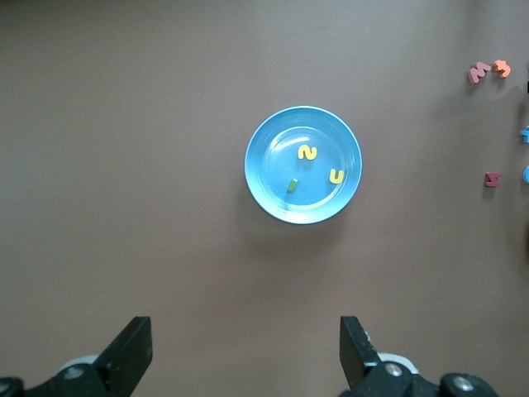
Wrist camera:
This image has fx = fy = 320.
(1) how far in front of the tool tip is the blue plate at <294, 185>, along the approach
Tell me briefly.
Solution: Approx. 15.6 in.
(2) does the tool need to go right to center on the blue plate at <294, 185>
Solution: yep
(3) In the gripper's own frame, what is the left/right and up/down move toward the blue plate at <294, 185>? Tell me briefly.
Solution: Move 2.3 in right and 2.2 in up.
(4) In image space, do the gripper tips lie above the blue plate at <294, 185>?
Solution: Nope.
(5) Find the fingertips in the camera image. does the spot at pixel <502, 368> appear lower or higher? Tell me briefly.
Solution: The spot at pixel <502, 368> is lower in the camera image.
